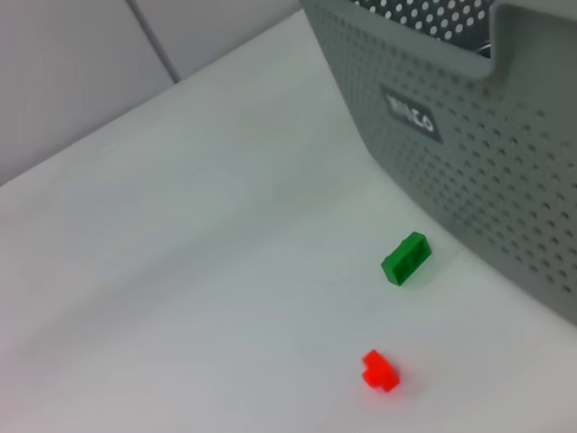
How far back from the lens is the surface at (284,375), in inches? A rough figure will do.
Roughly 16 in
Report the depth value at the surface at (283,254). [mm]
Roughly 499 mm
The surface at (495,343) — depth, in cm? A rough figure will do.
Roughly 37 cm
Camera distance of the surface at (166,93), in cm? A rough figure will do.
Roughly 80 cm
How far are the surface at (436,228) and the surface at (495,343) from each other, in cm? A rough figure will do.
Roughly 10 cm
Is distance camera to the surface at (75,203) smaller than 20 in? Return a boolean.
False
